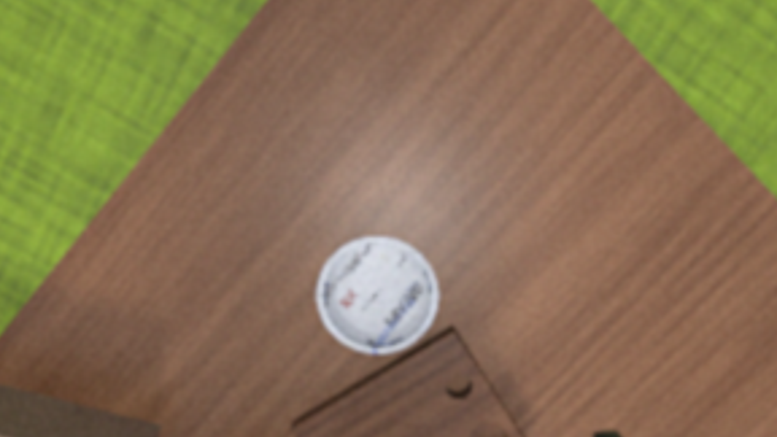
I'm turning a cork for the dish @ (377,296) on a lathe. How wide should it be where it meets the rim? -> roughly 4.8 cm
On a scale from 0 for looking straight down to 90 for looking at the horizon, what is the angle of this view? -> roughly 8 degrees
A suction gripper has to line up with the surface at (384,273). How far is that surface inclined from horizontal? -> roughly 0 degrees
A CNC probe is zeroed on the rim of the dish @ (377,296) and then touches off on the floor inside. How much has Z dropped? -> roughly 0.7 cm
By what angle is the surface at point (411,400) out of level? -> roughly 0 degrees
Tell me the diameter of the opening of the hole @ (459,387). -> roughly 1.2 cm
